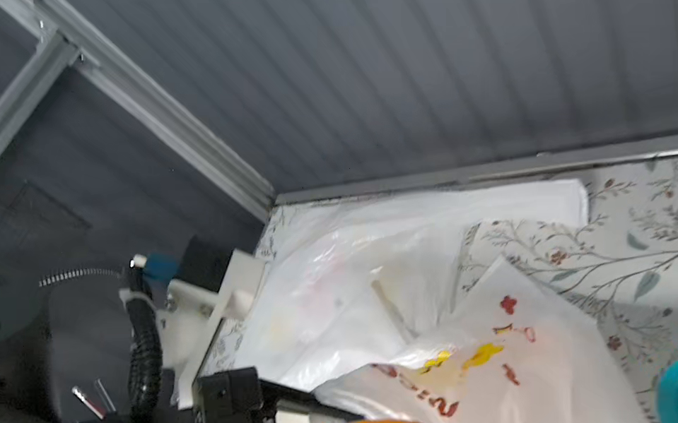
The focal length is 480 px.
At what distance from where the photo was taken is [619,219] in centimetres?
44.6

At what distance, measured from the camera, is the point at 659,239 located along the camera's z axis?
0.409 meters

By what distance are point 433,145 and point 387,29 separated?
0.169m

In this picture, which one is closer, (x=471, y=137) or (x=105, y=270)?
(x=471, y=137)

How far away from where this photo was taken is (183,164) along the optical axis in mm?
881

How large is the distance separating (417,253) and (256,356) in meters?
0.286

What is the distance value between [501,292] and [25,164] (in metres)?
0.650

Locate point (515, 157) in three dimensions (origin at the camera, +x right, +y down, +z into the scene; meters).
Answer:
(0.230, -0.064, 0.607)

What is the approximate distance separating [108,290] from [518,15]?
667 mm

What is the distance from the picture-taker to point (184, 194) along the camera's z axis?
0.877 metres

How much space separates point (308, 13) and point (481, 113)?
0.732 feet

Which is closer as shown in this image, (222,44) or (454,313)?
(454,313)

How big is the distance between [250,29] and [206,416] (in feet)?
1.680

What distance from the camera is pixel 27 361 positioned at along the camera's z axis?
178 mm

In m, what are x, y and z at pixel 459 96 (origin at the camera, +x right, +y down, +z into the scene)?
(0.146, -0.124, 0.570)

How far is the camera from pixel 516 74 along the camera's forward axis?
511 mm

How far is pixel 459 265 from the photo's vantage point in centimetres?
54.5

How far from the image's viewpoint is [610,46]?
1.440 feet

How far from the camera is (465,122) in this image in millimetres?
600

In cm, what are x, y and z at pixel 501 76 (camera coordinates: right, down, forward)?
(17.9, -13.5, 52.2)

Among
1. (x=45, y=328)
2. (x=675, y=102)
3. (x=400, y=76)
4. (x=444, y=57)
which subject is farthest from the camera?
(x=400, y=76)

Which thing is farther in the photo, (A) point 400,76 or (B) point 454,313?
(A) point 400,76

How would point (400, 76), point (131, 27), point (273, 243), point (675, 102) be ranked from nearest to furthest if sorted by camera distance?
point (675, 102) < point (400, 76) < point (131, 27) < point (273, 243)
